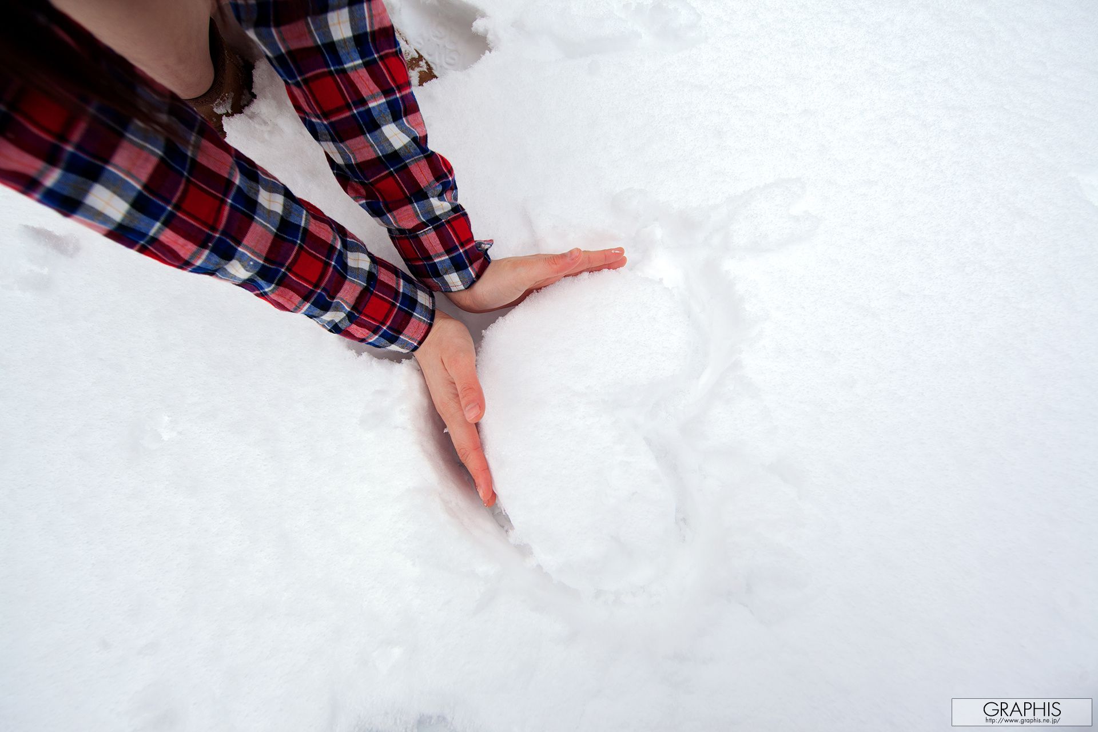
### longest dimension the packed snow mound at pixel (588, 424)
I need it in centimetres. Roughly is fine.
29 centimetres

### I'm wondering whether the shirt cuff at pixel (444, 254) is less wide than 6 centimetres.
No

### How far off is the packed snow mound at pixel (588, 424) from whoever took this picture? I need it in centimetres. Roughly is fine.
61 centimetres

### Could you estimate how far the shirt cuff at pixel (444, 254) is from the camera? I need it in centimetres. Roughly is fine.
60 centimetres

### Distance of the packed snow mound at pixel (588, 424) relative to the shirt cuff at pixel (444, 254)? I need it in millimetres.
199 millimetres

